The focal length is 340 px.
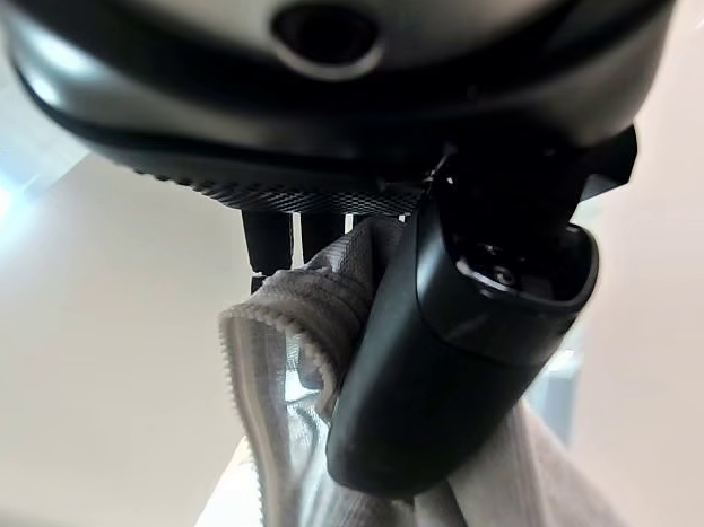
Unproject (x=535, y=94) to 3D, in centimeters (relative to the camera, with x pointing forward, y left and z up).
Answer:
(5.0, -2.7, 2.5)

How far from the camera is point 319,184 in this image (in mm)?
68

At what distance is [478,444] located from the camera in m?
0.068

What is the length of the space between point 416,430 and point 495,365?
0.86 inches

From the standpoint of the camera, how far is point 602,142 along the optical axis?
5.9 centimetres

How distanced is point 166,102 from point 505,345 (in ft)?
0.224

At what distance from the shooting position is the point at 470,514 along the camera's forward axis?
0.072 metres

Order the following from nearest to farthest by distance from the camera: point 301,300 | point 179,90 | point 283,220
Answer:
1. point 179,90
2. point 301,300
3. point 283,220

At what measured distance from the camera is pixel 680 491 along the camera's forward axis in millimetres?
136

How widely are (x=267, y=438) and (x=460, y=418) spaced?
0.058 metres

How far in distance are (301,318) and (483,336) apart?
4.2 centimetres

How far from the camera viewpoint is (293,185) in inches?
2.76

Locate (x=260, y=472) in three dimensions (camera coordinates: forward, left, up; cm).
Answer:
(9.5, 2.6, -5.8)

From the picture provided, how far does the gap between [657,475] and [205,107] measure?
8.75 inches

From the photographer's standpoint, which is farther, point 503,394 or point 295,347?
point 295,347

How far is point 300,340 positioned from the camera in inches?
3.22

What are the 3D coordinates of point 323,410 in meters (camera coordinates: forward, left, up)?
(0.086, 0.007, -0.037)

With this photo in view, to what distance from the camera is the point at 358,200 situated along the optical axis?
7.7cm

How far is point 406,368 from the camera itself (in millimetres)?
63

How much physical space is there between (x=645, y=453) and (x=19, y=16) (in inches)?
9.77

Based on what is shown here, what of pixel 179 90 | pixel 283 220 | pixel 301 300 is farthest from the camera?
pixel 283 220

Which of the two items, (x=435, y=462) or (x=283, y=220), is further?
(x=283, y=220)
